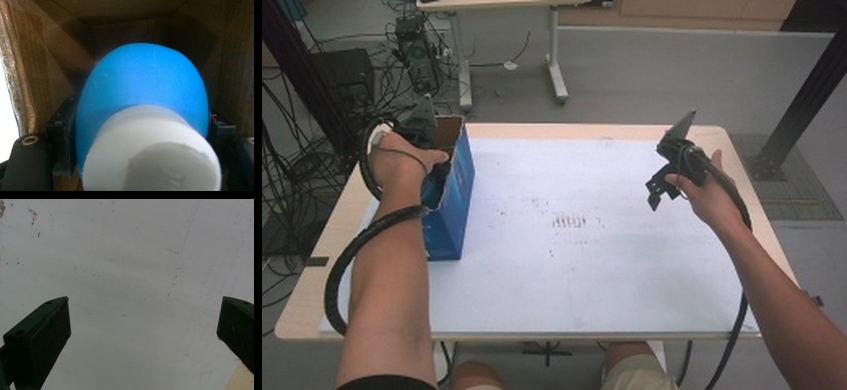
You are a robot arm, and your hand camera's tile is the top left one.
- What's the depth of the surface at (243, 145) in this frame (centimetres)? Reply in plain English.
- The surface at (243, 145) is at a depth of 6.8 cm.
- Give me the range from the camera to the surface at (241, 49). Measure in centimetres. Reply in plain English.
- Measured from the camera, the surface at (241, 49) is 8.3 cm away.
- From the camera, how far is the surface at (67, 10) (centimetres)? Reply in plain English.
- As far as I can tell, the surface at (67, 10) is 11.8 cm from the camera.
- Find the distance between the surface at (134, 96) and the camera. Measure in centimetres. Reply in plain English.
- The camera is separated from the surface at (134, 96) by 7.3 cm.
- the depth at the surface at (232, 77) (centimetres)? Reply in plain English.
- The depth of the surface at (232, 77) is 9.1 cm.
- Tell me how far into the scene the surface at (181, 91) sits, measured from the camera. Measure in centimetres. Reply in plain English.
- The depth of the surface at (181, 91) is 7.8 cm.
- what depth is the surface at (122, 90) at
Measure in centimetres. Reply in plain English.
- The surface at (122, 90) lies at roughly 7.4 cm from the camera.
